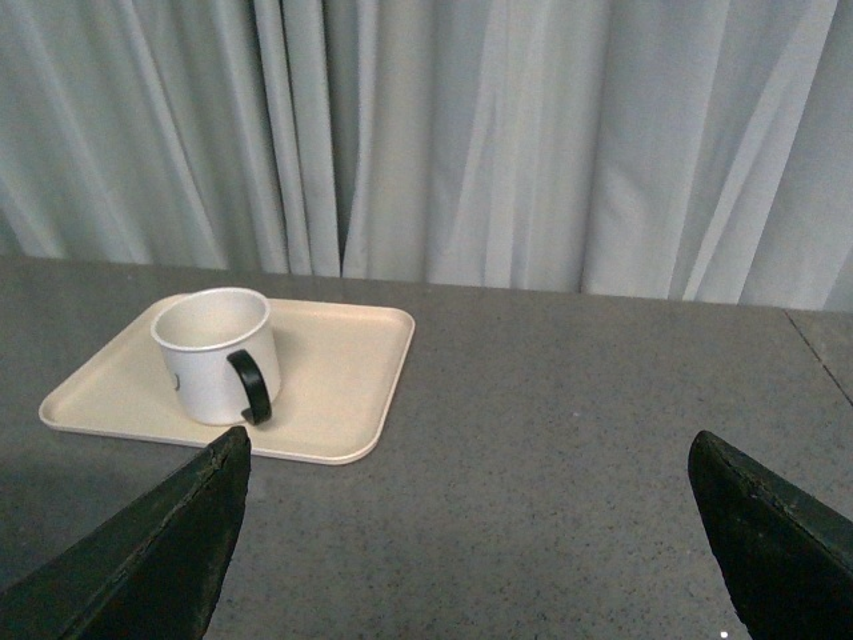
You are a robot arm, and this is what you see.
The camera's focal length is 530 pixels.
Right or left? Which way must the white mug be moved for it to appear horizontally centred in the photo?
Right
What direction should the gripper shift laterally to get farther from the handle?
Right
